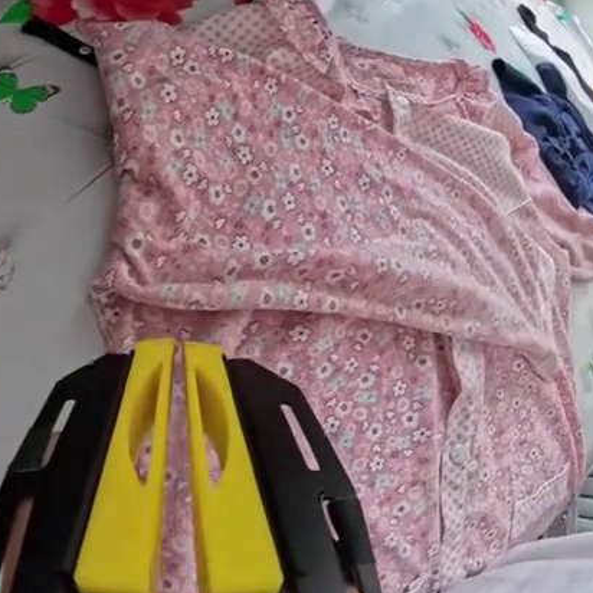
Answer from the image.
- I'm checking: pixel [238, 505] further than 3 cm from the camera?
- Yes.
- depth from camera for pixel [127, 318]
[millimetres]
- ~230 mm.
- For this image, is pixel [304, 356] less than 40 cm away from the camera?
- Yes.
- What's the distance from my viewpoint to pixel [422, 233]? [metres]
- ~0.381 m.
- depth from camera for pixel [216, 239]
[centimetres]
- ~27.1 cm.
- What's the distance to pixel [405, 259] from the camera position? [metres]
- ~0.342 m.
